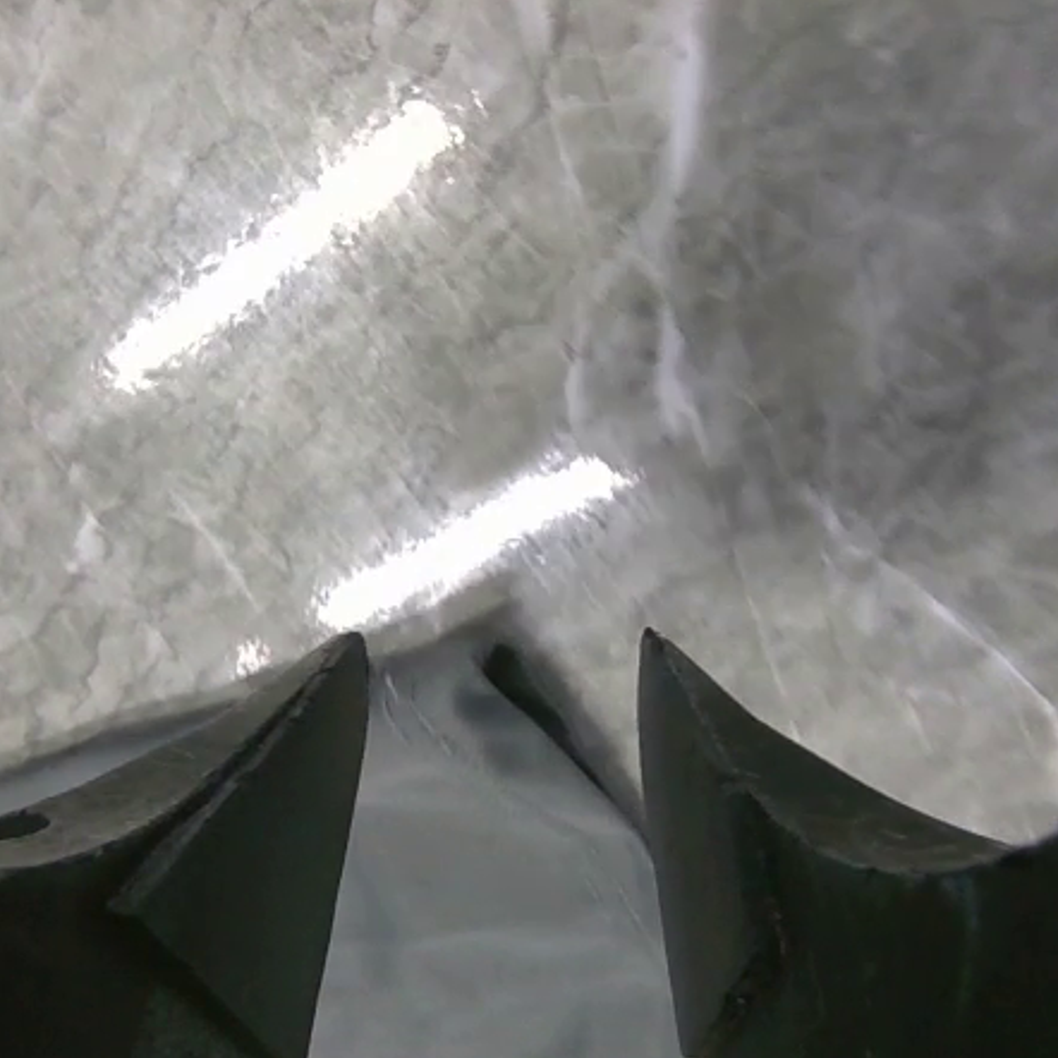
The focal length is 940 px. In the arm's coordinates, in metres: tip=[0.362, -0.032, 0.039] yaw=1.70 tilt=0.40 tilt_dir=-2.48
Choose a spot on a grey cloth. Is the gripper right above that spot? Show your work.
Grey cloth: at (494, 992)
Going straight down, the gripper lands at: (535, 570)
Gap right in the image ≈ -0.012 m
Gap up in the image ≈ -0.133 m
Image right, in the arm's axes = (cos(yaw), sin(yaw)) = (cos(1.70), sin(1.70)) = (-0.129, 0.992)
Image up, in the arm's axes = (-sin(yaw), cos(yaw)) = (-0.992, -0.129)
Move = gap right * image right + gap up * image up = -0.012 * (-0.129, 0.992) + (-0.133) * (-0.992, -0.129) = (0.133, 0.005) m
New position = tip + move = (0.362, -0.032) + (0.133, 0.005) = (0.495, -0.027) m
Distance to move = sqrt(0.133^2 + 0.005^2) = 0.133 m
Lined up (within 0.02 m)? 0.133 >= 0.02, so no
